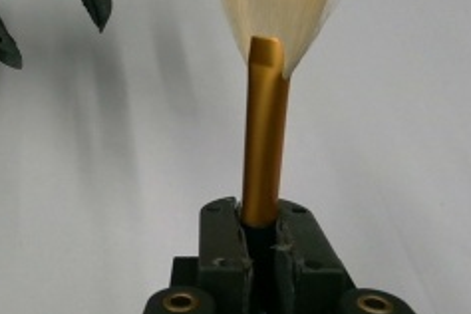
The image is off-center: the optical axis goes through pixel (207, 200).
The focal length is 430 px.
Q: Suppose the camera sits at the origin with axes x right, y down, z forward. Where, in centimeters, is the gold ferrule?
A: (1.2, -2.2, 8.2)
